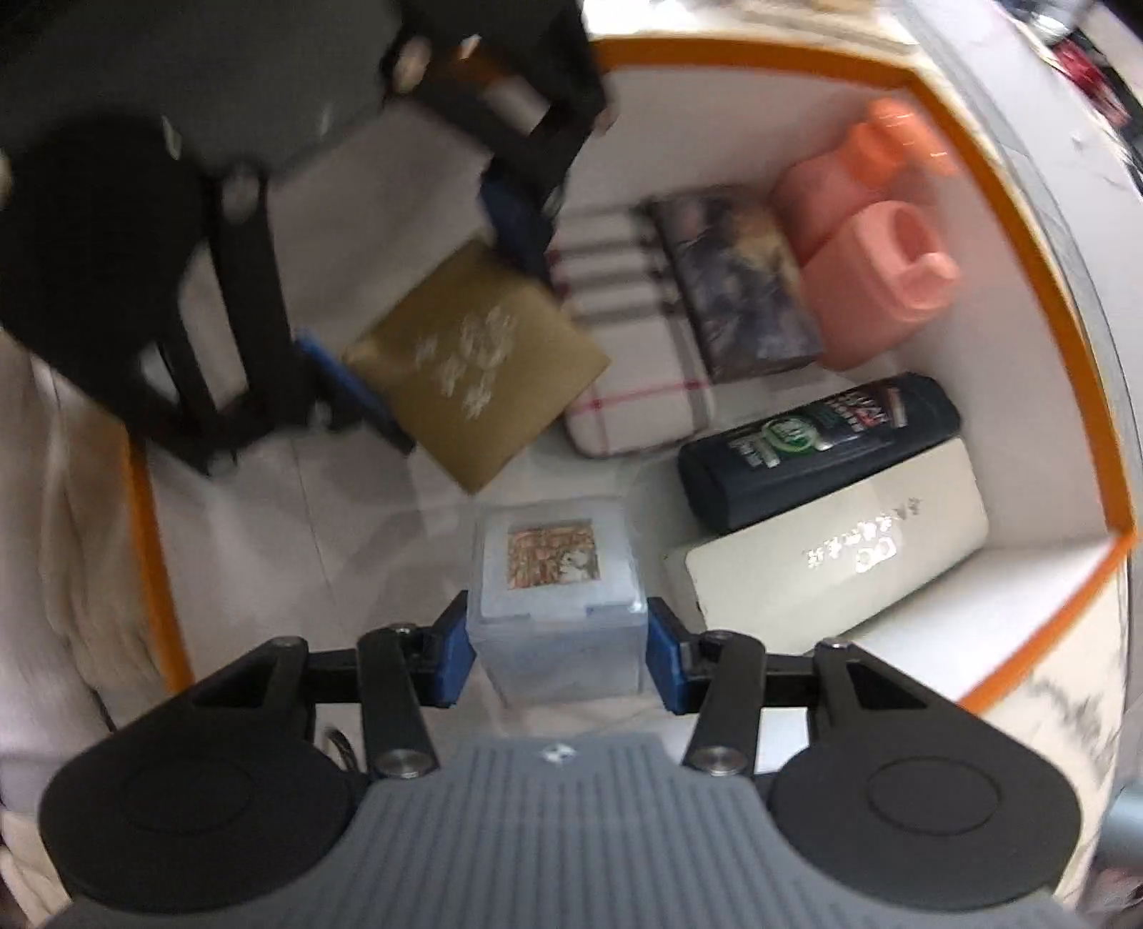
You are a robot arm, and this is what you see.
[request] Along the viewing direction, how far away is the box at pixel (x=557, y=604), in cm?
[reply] 12.1 cm.
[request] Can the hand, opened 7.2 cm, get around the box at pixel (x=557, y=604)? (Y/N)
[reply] Y.
